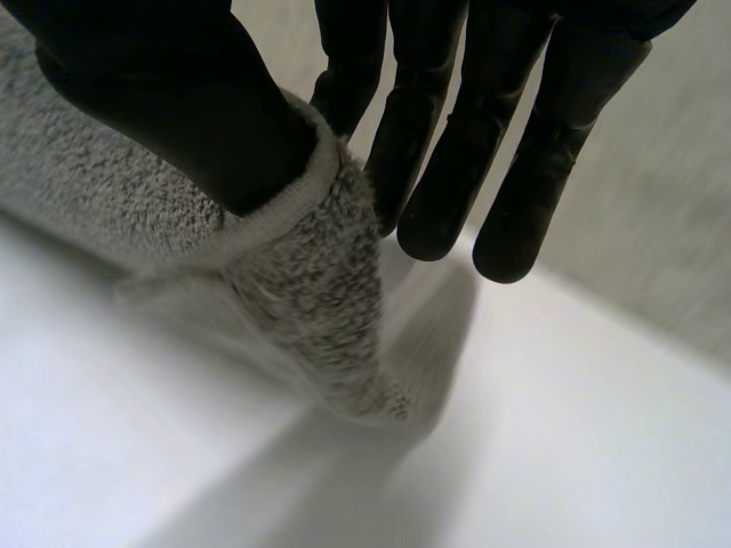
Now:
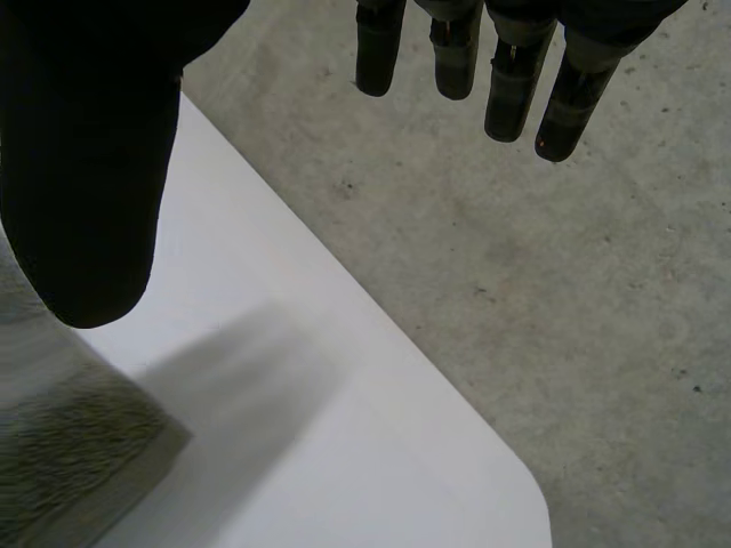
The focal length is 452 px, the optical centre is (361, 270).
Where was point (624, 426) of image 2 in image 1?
out of view
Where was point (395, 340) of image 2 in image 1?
[616, 327]
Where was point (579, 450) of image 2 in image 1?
out of view
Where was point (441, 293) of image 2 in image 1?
[647, 273]
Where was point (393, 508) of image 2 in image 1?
[696, 460]
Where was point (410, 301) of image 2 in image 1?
[617, 289]
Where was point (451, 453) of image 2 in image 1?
[723, 417]
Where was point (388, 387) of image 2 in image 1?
[633, 365]
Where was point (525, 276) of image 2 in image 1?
out of view
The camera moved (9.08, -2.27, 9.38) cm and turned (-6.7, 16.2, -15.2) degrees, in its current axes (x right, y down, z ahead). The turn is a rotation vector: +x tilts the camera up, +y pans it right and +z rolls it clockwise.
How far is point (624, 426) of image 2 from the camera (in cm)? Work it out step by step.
Same point in image 1: out of view, so can't triangulate
Depth ≈ 51.9 cm
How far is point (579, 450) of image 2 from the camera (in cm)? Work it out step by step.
Same point in image 1: out of view, so can't triangulate
Depth ≈ 54.1 cm
